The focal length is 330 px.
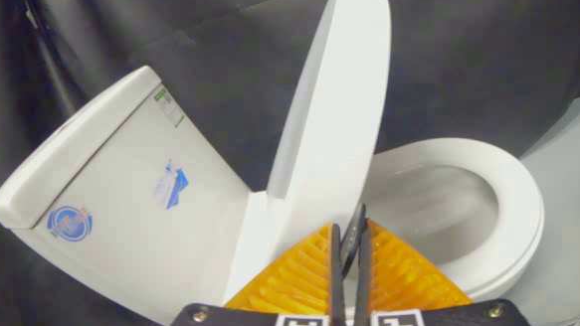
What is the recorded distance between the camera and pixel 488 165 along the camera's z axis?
1.341 ft

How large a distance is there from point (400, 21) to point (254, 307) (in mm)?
693

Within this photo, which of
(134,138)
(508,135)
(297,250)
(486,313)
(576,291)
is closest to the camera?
(486,313)

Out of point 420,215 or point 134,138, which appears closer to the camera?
point 134,138

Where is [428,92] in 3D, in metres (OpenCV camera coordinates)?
(0.330, -0.187, 0.714)

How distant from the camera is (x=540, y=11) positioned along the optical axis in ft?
1.704

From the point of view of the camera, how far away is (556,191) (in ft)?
2.294

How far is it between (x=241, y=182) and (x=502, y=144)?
2.413 ft

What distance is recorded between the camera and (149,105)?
454 millimetres

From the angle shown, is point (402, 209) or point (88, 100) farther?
point (88, 100)

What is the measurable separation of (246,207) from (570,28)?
92.3 cm

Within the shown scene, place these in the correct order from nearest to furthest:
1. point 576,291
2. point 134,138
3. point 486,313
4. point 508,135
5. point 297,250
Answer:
point 486,313 → point 297,250 → point 134,138 → point 576,291 → point 508,135

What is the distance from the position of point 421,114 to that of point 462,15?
302 mm

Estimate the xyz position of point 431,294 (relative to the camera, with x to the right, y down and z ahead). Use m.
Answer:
(0.041, 0.050, 0.088)

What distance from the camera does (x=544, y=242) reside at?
0.620m

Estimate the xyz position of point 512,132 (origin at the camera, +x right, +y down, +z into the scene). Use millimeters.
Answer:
(632, -75, 776)

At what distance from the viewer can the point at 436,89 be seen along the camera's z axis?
2.318 ft

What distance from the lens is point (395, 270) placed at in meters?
0.105

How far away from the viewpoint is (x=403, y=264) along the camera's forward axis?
0.108 m

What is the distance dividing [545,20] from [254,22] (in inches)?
27.90

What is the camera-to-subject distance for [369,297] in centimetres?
9.1

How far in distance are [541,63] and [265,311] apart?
898 millimetres

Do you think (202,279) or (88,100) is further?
(88,100)
